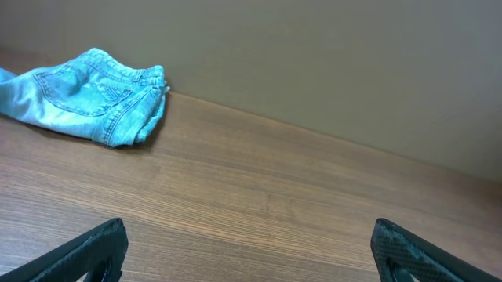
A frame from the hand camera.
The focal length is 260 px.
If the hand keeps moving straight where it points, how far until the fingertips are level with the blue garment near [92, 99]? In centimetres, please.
33.9 cm

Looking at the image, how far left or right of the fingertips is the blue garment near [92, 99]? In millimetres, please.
left: 265 mm

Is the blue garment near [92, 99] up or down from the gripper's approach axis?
down

